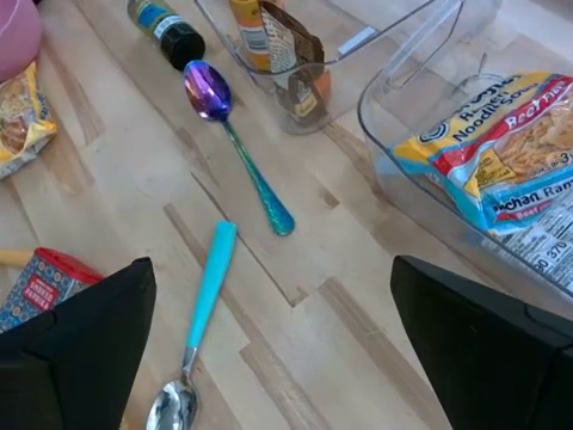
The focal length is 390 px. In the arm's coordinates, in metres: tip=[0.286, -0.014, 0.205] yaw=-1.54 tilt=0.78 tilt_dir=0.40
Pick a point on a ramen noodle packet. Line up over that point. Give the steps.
Ramen noodle packet: at (528, 141)
Spot straight below the gripper: (355, 329)
Offset right in the image ≈ 0.122 m
Offset up in the image ≈ 0.107 m
Image right, in the arm's axes = (cos(yaw), sin(yaw)) = (cos(-1.54), sin(-1.54)) = (0.031, -1.000)
Image up, in the arm's axes = (-sin(yaw), cos(yaw)) = (1.000, 0.031)
Move = offset right × image right + offset up × image up = 0.122 × (0.031, -1.000) + 0.107 × (1.000, 0.031) = (0.111, -0.119) m
Goal = tip + move = (0.286, -0.014) + (0.111, -0.119) = (0.397, -0.133) m
Length of the move = √(0.111² + (-0.119)²) = 0.163 m
Lined up to begin with (within 0.02 m)? 0.163 ≥ 0.02, so no
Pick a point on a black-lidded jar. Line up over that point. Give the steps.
Black-lidded jar: at (161, 24)
Spot straight below the gripper: (355, 329)
Offset right in the image ≈ -0.162 m
Offset up in the image ≈ 0.303 m
Image right, in the arm's axes = (cos(yaw), sin(yaw)) = (cos(-1.54), sin(-1.54)) = (0.031, -1.000)
Image up, in the arm's axes = (-sin(yaw), cos(yaw)) = (1.000, 0.031)
Move = offset right × image right + offset up × image up = -0.162 × (0.031, -1.000) + 0.303 × (1.000, 0.031) = (0.298, 0.171) m
Goal = tip + move = (0.286, -0.014) + (0.298, 0.171) = (0.584, 0.157) m
Length of the move = √(0.298² + 0.171²) = 0.344 m
Lined up to begin with (within 0.02 m)? 0.344 ≥ 0.02, so no
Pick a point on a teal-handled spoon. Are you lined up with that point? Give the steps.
Teal-handled spoon: at (207, 87)
Spot straight below the gripper: (355, 329)
Offset right in the image ≈ -0.118 m
Offset up in the image ≈ 0.228 m
Image right, in the arm's axes = (cos(yaw), sin(yaw)) = (cos(-1.54), sin(-1.54)) = (0.031, -1.000)
Image up, in the arm's axes = (-sin(yaw), cos(yaw)) = (1.000, 0.031)
Move = offset right × image right + offset up × image up = -0.118 × (0.031, -1.000) + 0.228 × (1.000, 0.031) = (0.224, 0.125) m
Goal = tip + move = (0.286, -0.014) + (0.224, 0.125) = (0.510, 0.111) m
Length of the move = √(0.224² + 0.125²) = 0.257 m
Lined up (within 0.02 m)? 0.257 ≥ 0.02, so no
